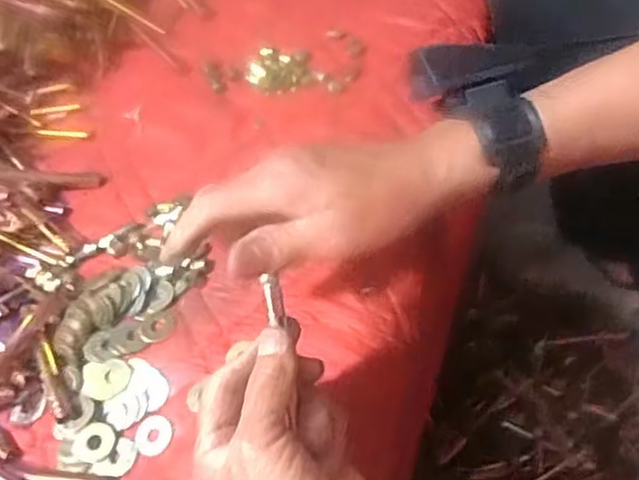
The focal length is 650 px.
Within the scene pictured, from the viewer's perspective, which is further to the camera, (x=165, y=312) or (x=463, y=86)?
(x=165, y=312)

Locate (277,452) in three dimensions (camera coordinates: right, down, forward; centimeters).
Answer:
(-1.5, 9.1, 29.6)

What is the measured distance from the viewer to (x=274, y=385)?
0.315 m

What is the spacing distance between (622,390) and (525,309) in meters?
0.164

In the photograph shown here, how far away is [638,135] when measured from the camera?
13.12 inches

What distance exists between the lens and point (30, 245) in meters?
0.504

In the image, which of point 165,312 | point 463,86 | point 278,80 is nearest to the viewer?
point 463,86

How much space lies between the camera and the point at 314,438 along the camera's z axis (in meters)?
0.319

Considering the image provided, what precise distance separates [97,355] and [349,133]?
9.00 inches

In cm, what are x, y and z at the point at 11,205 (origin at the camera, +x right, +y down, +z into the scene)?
(-21.7, -2.8, 51.0)

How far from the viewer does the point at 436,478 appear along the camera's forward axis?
0.665 metres

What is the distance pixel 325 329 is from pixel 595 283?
0.528m

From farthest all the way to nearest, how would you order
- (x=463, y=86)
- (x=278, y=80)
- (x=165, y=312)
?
(x=278, y=80), (x=165, y=312), (x=463, y=86)

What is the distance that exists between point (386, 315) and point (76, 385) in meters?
0.197

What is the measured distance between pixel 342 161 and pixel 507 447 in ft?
1.520

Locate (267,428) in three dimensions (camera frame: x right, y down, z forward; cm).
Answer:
(-2.0, 8.2, 30.3)

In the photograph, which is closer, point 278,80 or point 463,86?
point 463,86

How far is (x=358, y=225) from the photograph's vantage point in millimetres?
325

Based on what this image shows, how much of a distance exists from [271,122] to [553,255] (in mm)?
475

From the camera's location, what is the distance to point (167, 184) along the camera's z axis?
51.4cm

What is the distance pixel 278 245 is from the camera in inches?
12.77

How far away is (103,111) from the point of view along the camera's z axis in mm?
567
